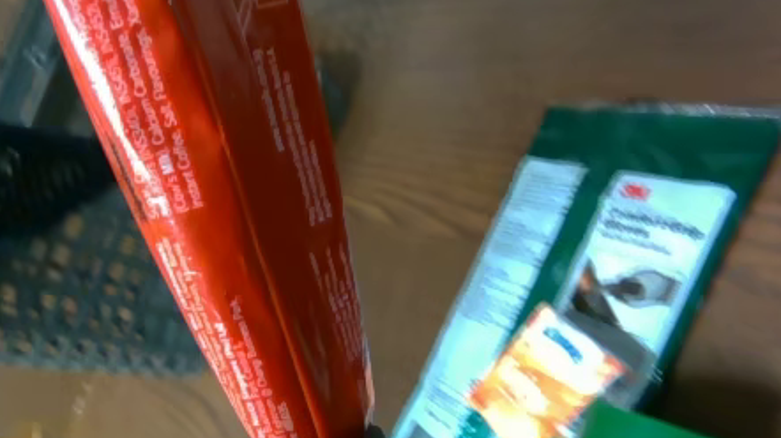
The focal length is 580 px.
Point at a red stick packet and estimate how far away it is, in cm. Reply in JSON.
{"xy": [179, 25], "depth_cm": 6.0}
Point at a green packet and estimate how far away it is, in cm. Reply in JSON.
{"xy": [638, 175], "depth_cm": 32.8}
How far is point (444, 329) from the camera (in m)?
0.41
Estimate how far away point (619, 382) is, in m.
0.29
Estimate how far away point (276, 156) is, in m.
0.07
